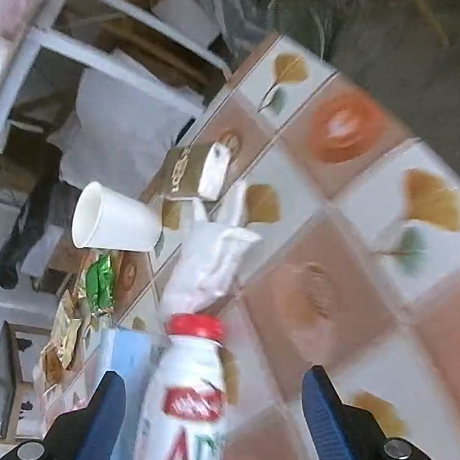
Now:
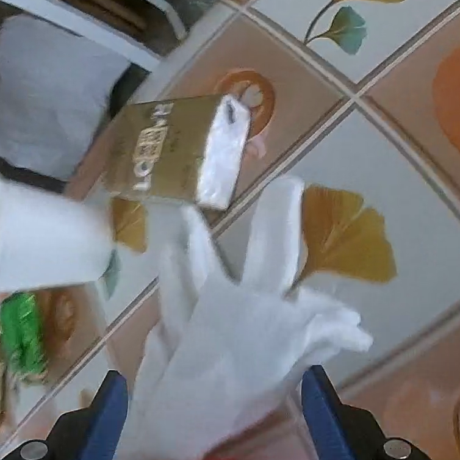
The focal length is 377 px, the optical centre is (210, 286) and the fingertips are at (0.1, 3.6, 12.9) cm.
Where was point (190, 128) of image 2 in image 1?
[197, 159]
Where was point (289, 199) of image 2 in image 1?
[239, 191]
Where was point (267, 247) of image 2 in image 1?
[227, 213]
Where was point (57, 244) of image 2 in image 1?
[130, 224]
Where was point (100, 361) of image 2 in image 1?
[147, 298]
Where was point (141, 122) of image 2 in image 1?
[177, 158]
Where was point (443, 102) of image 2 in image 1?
[312, 132]
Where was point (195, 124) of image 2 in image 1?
[200, 157]
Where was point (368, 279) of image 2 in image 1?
[269, 222]
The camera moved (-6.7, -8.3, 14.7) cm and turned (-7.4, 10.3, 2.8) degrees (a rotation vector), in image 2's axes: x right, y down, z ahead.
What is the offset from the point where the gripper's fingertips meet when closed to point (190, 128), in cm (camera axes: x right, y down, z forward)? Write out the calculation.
Same point in image 1: (197, 159)
Lens distortion: significant, but it mostly cancels in the depth
Corrected for the turn = (197, 159) rotated by (7.4, -10.3, -2.8) degrees = (117, 100)
Parallax in x = 117 − 190 = -73 px
Pixels from centre = 117 − 210 = -93 px
Depth = (focal length × move right − pixels from centre × move ahead) / parallax = (377 × (-6.7) − (-93) × 14.7) / (-73) = (-2525.9 − (-1367.1)) / (-73) = -1158.8 / (-73) = 15.9 cm
Right of the camera ≈ -0.9 cm
Down from the camera ≈ -7.1 cm
Offset = (right, down, depth) − fingertips = (-0.9, -7.1, 15.9) − (0.1, 3.6, 12.9) = (-1.0, -10.7, 3.0) cm
If I closed now, would that point be between the fingertips? no
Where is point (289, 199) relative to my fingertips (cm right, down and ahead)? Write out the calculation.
Same point in image 1: (239, 191)
Lens distortion: small
Corrected for the turn = (239, 191) rotated by (7.4, -10.3, -2.8) degrees = (165, 137)
Parallax in x = 165 − 289 = -124 px
Pixels from centre = 165 − 210 = -45 px
Depth = (focal length × move right − pixels from centre × move ahead) / parallax = (377 × (-6.7) − (-45) × 14.7) / (-124) = (-2525.9 − (-661.5)) / (-124) = -1864.4 / (-124) = 15.0 cm
Right of the camera ≈ 3.3 cm
Down from the camera ≈ -3.6 cm
Offset = (right, down, depth) − fingertips = (3.3, -3.6, 15.0) − (0.1, 3.6, 12.9) = (3.2, -7.2, 2.1) cm
If I closed now, would that point be between the fingertips? no
